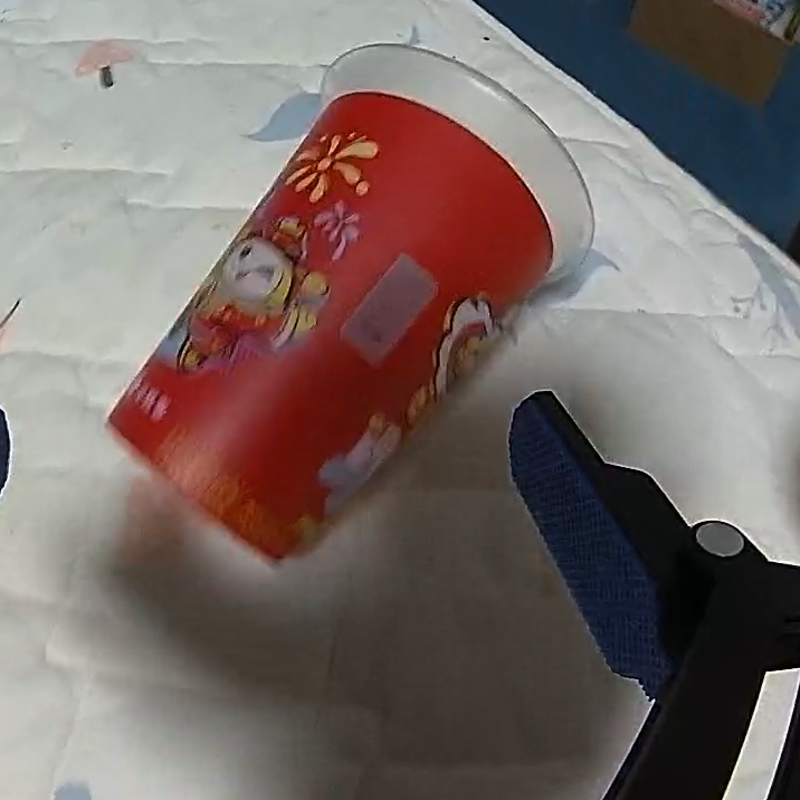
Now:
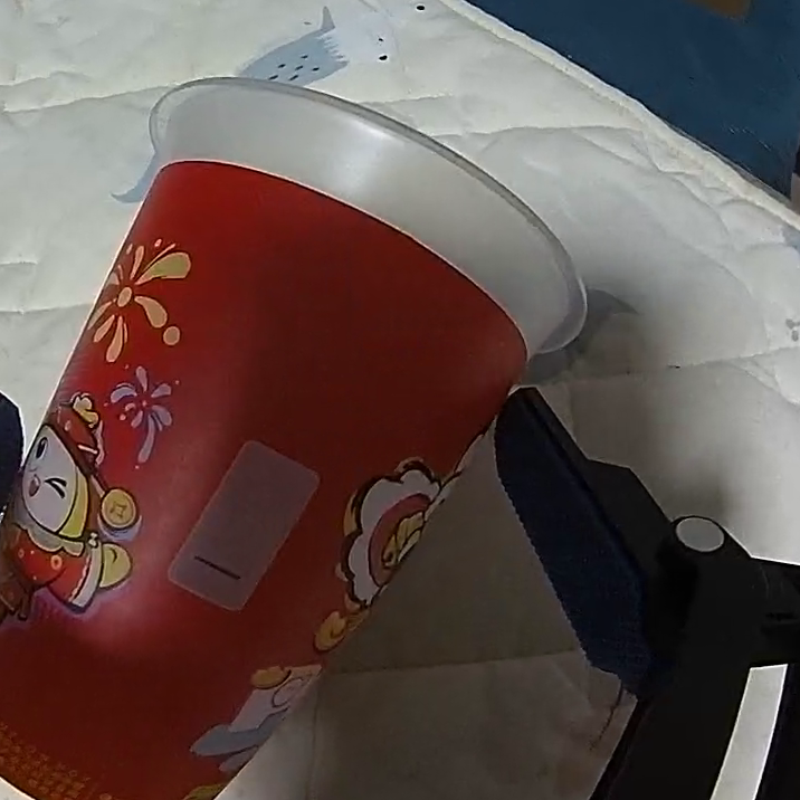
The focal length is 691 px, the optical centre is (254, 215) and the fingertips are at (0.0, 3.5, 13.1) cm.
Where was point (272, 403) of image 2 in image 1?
[420, 233]
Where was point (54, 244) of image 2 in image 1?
[190, 162]
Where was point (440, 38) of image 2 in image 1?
[499, 64]
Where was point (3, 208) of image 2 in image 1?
[147, 131]
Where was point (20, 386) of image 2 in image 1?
[160, 260]
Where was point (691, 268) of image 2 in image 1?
[660, 247]
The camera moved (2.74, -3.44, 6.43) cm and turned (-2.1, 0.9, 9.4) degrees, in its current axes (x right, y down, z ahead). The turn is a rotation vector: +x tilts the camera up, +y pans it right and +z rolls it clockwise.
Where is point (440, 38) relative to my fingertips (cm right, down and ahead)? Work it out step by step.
Same point in image 1: (499, 64)
Lens distortion: too large to triangulate
Estimated depth ≈ 22.1 cm
Right of the camera ≈ 6.3 cm
Down from the camera ≈ -6.0 cm
From the fingertips = (right, down, depth) - fingertips = (6.3, -6.0, 22.1) - (0.0, 3.5, 13.1) = (6.3, -9.5, 9.0) cm
Would closing now pinch that exact spot? no
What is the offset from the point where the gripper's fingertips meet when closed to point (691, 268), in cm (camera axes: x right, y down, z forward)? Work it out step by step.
Same point in image 1: (660, 247)
Lens distortion: too large to triangulate
Estimated depth ≈ 15.8 cm
Right of the camera ≈ 11.7 cm
Down from the camera ≈ 1.4 cm
From the fingertips = (right, down, depth) - fingertips = (11.7, 1.4, 15.8) - (0.0, 3.5, 13.1) = (11.7, -2.1, 2.7) cm
Would closing now pinch that exact spot? no
